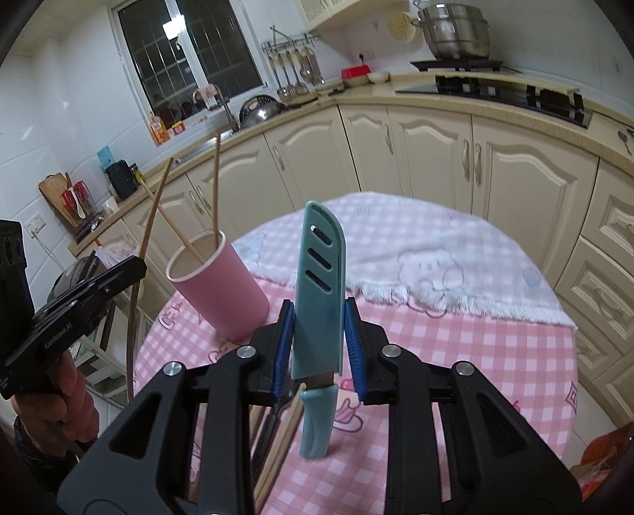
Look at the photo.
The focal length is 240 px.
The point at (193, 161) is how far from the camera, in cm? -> 102.1 centimetres
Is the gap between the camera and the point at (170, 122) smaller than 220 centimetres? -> Yes
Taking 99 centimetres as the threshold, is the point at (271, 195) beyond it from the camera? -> Yes
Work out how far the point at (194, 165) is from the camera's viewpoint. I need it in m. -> 1.033 metres
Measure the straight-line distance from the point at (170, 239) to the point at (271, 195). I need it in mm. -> 606 millimetres
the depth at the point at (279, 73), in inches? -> 56.6 inches
